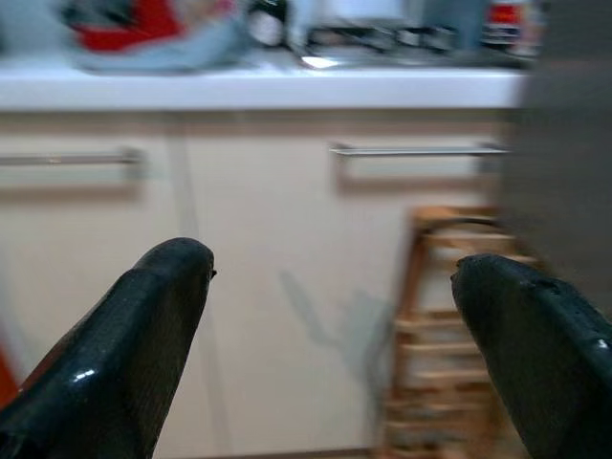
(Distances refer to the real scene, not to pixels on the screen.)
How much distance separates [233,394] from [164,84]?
1.631 feet

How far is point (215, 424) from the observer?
2.254 ft

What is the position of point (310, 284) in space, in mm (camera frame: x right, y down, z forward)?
(8, 81, 541)

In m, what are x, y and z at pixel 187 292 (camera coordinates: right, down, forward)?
(-0.026, 0.015, 0.086)

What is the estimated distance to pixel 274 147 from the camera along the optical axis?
44.5cm

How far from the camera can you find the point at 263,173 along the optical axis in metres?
0.46

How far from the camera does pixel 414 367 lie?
61.3 centimetres

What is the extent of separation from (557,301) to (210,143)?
1.360ft

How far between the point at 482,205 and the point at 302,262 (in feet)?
0.79

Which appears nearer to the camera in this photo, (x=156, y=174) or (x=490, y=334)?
(x=490, y=334)

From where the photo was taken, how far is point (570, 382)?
64 millimetres

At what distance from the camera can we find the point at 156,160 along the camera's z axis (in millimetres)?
446

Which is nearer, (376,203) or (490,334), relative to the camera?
(490,334)

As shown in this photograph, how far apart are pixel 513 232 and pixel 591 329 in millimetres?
403

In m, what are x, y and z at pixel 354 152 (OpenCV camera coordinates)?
(0.056, -0.083, 0.440)

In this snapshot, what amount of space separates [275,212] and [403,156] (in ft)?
0.55

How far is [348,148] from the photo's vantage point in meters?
0.45

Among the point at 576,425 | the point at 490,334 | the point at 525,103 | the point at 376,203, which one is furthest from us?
the point at 376,203

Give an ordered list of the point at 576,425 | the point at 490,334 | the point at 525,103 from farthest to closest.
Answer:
the point at 525,103, the point at 490,334, the point at 576,425

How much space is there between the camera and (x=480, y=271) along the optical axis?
0.09 meters

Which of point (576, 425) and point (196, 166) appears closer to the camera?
point (576, 425)

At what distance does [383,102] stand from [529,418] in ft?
1.25

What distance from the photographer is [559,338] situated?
0.217 ft
